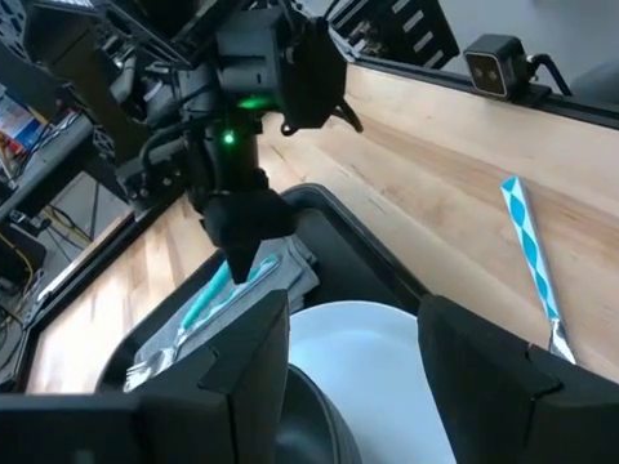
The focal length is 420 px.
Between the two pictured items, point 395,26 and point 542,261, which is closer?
point 542,261

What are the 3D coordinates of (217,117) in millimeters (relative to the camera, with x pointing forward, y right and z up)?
(312, -68, 85)

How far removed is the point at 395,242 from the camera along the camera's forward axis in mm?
411

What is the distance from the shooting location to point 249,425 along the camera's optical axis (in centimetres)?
6.9

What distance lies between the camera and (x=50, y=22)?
0.429 m

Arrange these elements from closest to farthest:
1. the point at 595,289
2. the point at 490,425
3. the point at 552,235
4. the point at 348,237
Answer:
the point at 490,425, the point at 595,289, the point at 552,235, the point at 348,237

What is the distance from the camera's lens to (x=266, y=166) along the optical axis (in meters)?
0.687

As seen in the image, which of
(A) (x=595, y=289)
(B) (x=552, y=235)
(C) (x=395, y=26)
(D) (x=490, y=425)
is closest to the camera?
(D) (x=490, y=425)

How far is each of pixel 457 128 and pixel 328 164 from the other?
0.596ft

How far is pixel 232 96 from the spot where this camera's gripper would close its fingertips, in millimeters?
226

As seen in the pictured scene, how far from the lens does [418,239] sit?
394 mm

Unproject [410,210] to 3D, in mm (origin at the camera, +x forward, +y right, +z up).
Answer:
(429, 104, 22)

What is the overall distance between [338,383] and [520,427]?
0.253m

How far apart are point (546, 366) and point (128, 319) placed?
0.642 m

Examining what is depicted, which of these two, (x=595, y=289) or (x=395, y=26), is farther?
(x=395, y=26)

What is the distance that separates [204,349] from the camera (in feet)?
0.238

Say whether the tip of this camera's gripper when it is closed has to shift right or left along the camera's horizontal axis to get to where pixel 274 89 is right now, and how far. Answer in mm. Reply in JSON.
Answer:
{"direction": "left", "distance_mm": 34}

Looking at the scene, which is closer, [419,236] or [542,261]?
[542,261]

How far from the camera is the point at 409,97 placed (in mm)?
576

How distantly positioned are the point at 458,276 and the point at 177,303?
35.2 cm

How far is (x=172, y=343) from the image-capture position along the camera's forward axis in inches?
17.48

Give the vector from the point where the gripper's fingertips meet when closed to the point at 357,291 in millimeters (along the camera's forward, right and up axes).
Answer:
(277, 33, -36)

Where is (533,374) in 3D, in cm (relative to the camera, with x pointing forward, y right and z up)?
(6.3, 3.4, -2.2)

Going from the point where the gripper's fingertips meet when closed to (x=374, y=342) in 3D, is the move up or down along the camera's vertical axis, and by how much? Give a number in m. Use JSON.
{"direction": "down", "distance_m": 0.058}

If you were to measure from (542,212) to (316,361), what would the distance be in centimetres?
21.0

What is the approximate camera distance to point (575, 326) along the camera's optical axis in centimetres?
25.1
